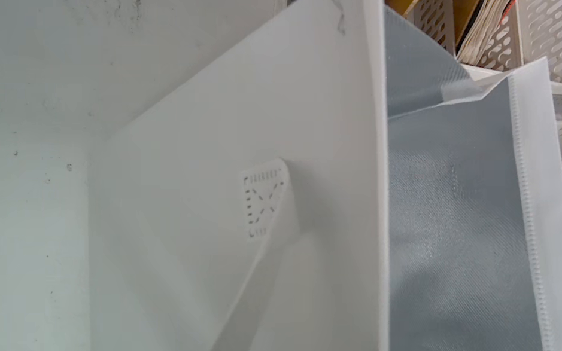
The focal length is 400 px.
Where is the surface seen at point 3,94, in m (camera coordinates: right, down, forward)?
(-0.212, -0.063, 0.387)

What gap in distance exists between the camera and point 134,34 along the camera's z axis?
1.339 feet

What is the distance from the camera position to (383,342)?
3.38 inches

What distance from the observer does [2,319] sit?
1.177 ft

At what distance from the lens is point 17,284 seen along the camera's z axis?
0.364 m

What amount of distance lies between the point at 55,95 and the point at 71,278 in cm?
14.1

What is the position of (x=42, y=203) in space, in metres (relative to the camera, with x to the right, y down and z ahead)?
(-0.177, 0.019, 0.375)

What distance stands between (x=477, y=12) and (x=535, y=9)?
0.754ft

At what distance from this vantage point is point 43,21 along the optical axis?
40.1 centimetres

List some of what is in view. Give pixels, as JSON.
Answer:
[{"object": "delivery bag", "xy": [221, 231]}]

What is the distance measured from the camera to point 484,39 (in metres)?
0.310

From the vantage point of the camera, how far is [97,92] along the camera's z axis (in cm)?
39.5

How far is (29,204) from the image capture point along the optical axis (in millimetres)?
374
